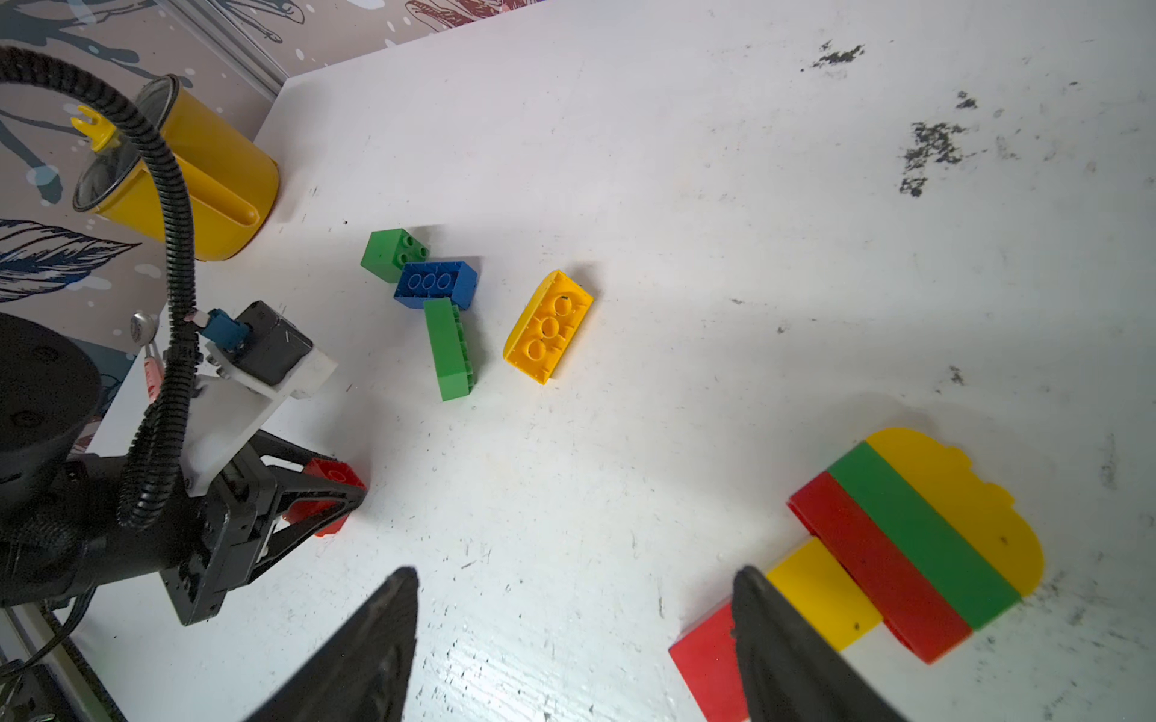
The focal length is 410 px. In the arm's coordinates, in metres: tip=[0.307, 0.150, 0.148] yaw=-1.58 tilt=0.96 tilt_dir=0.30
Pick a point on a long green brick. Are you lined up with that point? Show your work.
Long green brick: at (961, 575)
Spot straight below the gripper: (683, 570)
Offset right in the image ≈ 0.103 m
Offset up in the image ≈ 0.001 m
Image right, in the arm's axes = (cos(yaw), sin(yaw)) = (cos(-1.58), sin(-1.58)) = (-0.009, -1.000)
Image up, in the arm's axes = (-sin(yaw), cos(yaw)) = (1.000, -0.009)
Move = offset right × image right + offset up × image up = 0.103 × (-0.009, -1.000) + 0.001 × (1.000, -0.009) = (0.000, -0.103) m
Goal = tip + move = (0.307, 0.150) + (0.000, -0.103) = (0.307, 0.047) m
Length of the move = √(0.000² + (-0.103)²) = 0.103 m
Lined up (within 0.02 m)? 0.103 ≥ 0.02, so no
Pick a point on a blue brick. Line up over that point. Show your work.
Blue brick: at (447, 279)
Spot straight below the gripper: (683, 570)
Offset right in the image ≈ -0.161 m
Offset up in the image ≈ 0.194 m
Image right, in the arm's axes = (cos(yaw), sin(yaw)) = (cos(-1.58), sin(-1.58)) = (-0.009, -1.000)
Image up, in the arm's axes = (-sin(yaw), cos(yaw)) = (1.000, -0.009)
Move = offset right × image right + offset up × image up = -0.161 × (-0.009, -1.000) + 0.194 × (1.000, -0.009) = (0.195, 0.159) m
Goal = tip + move = (0.307, 0.150) + (0.195, 0.159) = (0.502, 0.309) m
Length of the move = √(0.195² + 0.159²) = 0.252 m
Lined up before moving (within 0.02 m)? 0.252 ≥ 0.02, so no
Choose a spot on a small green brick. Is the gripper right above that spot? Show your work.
Small green brick: at (395, 249)
Spot straight below the gripper: (683, 570)
Offset right in the image ≈ -0.208 m
Offset up in the image ≈ 0.224 m
Image right, in the arm's axes = (cos(yaw), sin(yaw)) = (cos(-1.58), sin(-1.58)) = (-0.009, -1.000)
Image up, in the arm's axes = (-sin(yaw), cos(yaw)) = (1.000, -0.009)
Move = offset right × image right + offset up × image up = -0.208 × (-0.009, -1.000) + 0.224 × (1.000, -0.009) = (0.226, 0.206) m
Goal = tip + move = (0.307, 0.150) + (0.226, 0.206) = (0.533, 0.356) m
Length of the move = √(0.226² + 0.206²) = 0.306 m
Lined up (within 0.02 m)? 0.306 ≥ 0.02, so no
